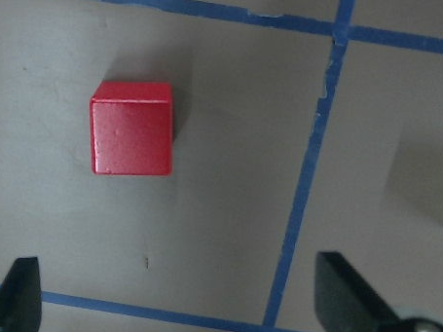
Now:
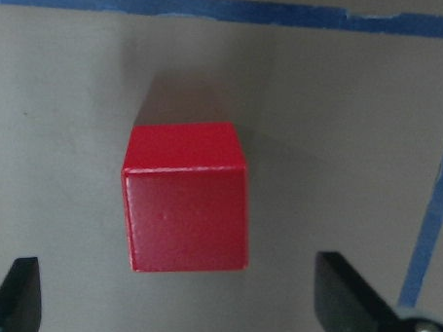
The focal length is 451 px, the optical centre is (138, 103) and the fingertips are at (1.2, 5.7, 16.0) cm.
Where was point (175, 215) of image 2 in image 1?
[124, 132]
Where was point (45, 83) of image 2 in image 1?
[40, 47]
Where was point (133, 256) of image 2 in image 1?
[94, 162]
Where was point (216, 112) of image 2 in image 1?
[160, 75]
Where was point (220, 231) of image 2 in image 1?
[153, 145]
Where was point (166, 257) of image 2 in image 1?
[116, 163]
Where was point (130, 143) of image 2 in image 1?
[98, 89]
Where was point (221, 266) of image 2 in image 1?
[153, 172]
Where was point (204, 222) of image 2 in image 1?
[144, 139]
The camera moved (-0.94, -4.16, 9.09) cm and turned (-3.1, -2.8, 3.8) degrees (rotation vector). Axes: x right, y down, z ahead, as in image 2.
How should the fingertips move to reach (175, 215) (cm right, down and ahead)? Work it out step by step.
Same point in image 1: (124, 132)
Lens distortion: small
With the camera's turn undone = (124, 132) rotated by (3.1, 2.8, -3.8) degrees = (147, 108)
Disparity in y = 108 - 215 = -107 px
Pixels from centre = 108 - 103 = 5 px
Depth = (focal length * move down - pixels from centre * move ahead) / disparity = (451 * (-4.16) - 5 * 9.09) / (-107) = (-1876.16 - 45.45) / (-107) = -1921.61 / (-107) = 18.0 cm
Right of the camera = (x - centre x) * depth / focal length = (175 - 138) * 18.0 / 451 = 1.5 cm
Down from the camera = (y - centre y) * depth / focal length = (215 - 103) * 18.0 / 451 = 4.5 cm
From the fingertips = (right, down, depth) - fingertips = (1.5, 4.5, 18.0) - (1.2, 5.7, 16.0) = (0.3, -1.2, 2.0) cm
Between the fingers? no
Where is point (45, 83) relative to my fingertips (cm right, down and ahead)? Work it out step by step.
Same point in image 1: (40, 47)
Lens distortion: small
With the camera's turn undone = (40, 47) rotated by (3.1, 2.8, -3.8) degrees = (58, 29)
Disparity in y = 29 - 83 = -54 px
Pixels from centre = 29 - 103 = -74 px
Depth = (focal length * move down - pixels from centre * move ahead) / disparity = (451 * (-4.16) - (-74) * 9.09) / (-54) = (-1876.16 - (-672.66)) / (-54) = -1203.5 / (-54) = 22.3 cm
Right of the camera = (x - centre x) * depth / focal length = (45 - 138) * 22.3 / 451 = -4.6 cm
Down from the camera = (y - centre y) * depth / focal length = (83 - 103) * 22.3 / 451 = -1.0 cm
From the fingertips = (right, down, depth) - fingertips = (-4.6, -1.0, 22.3) - (1.2, 5.7, 16.0) = (-5.8, -6.7, 6.3) cm
Between the fingers? no
